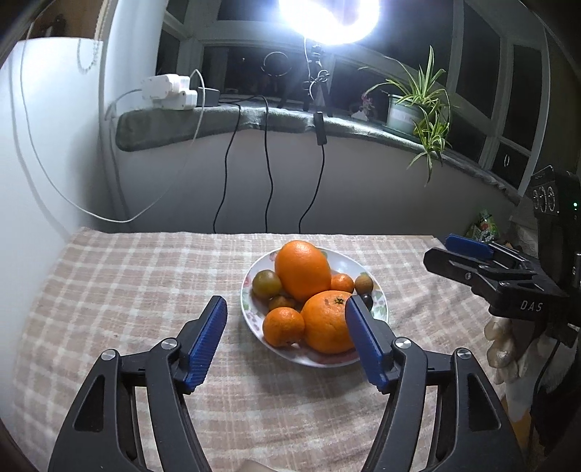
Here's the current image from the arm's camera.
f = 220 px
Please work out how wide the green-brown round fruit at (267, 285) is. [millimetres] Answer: Approx. 33 millimetres
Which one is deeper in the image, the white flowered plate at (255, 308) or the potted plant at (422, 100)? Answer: The potted plant
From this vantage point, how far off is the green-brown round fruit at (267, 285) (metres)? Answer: Approx. 0.244 metres
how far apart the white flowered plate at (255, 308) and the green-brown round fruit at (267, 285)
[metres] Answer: Approx. 0.029 metres
